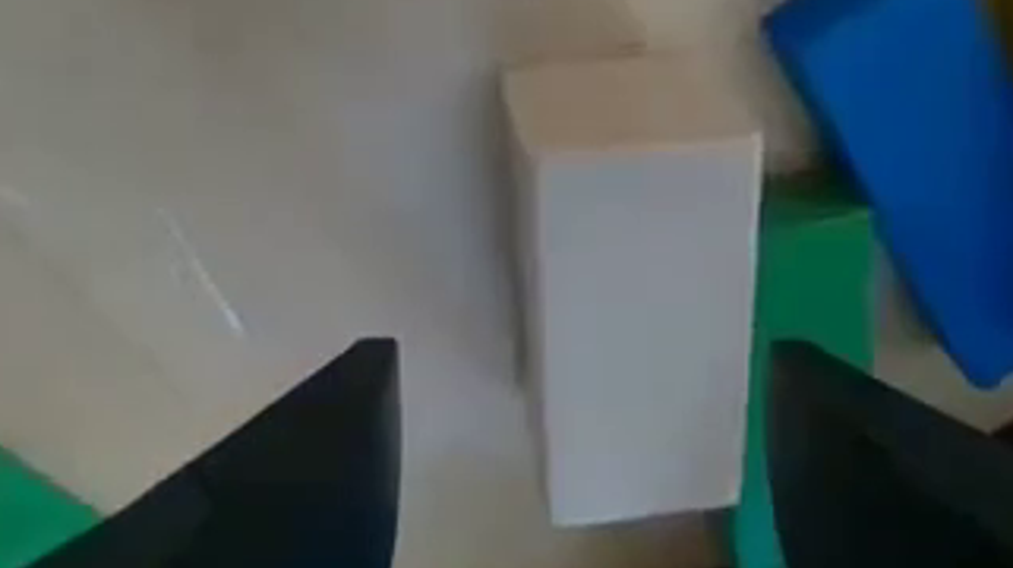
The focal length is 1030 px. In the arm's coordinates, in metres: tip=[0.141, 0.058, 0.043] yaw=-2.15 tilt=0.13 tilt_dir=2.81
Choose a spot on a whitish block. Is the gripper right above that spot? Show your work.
Whitish block: pixel (632, 279)
Going straight down, the gripper lands at: (569, 258)
Error right in the picture ≈ 0.009 m
Error up in the picture ≈ -0.004 m
Picture right, in the arm's axes = (cos(yaw), sin(yaw)) = (cos(-2.15), sin(-2.15)) = (-0.547, -0.837)
Picture up, in the arm's axes = (-sin(yaw), cos(yaw)) = (0.837, -0.547)
Move = error right · picture right + error up · picture up = 0.009 · (-0.547, -0.837) + (-0.004) · (0.837, -0.547) = (-0.008, -0.005) m
Goal = tip + move = (0.141, 0.058) + (-0.008, -0.005) = (0.133, 0.053) m
Distance to move = √((-0.008)² + (-0.005)²) = 0.009 m
Lined up (within 0.02 m)? 0.009 < 0.02, so yes
